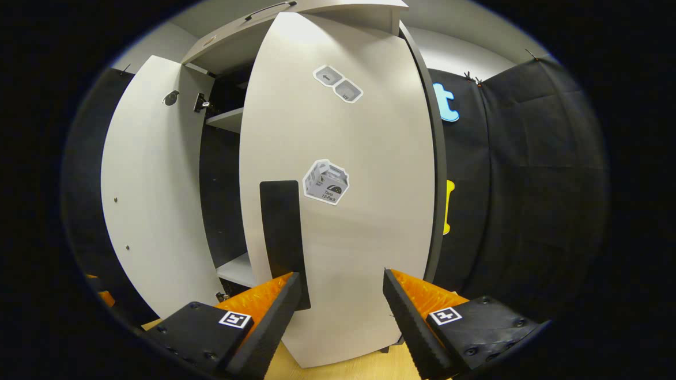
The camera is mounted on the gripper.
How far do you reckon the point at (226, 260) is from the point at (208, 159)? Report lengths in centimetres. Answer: Roughly 32.0 centimetres.
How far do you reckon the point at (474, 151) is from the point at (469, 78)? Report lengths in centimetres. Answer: Roughly 64.7 centimetres.
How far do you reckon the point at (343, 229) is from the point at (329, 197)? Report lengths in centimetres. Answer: Roughly 5.6 centimetres.
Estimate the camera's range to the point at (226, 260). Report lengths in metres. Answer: Looks like 0.425 metres.
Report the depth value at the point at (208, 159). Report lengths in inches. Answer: It's about 14.8 inches away.
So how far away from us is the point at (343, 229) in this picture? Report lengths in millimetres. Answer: The depth is 257 millimetres.
